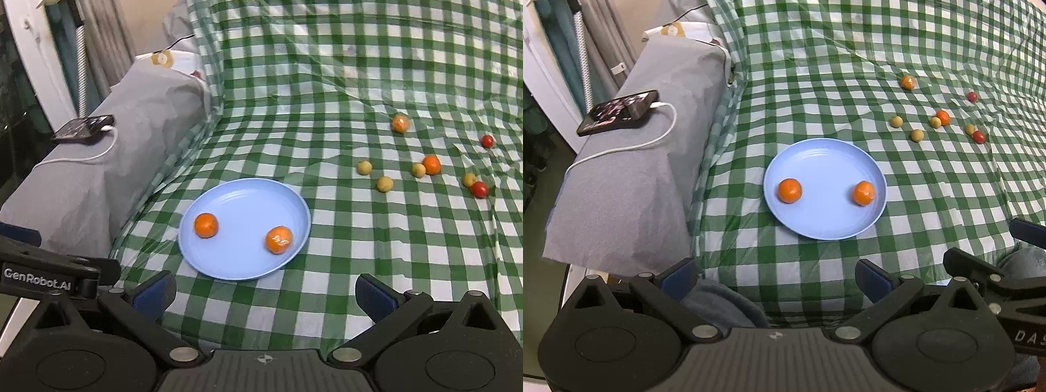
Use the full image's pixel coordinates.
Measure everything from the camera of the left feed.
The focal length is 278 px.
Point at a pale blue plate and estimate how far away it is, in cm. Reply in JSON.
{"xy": [246, 198], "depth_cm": 46.8}
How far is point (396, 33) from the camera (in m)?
0.531
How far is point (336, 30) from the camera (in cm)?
57.1
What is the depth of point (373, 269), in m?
0.347
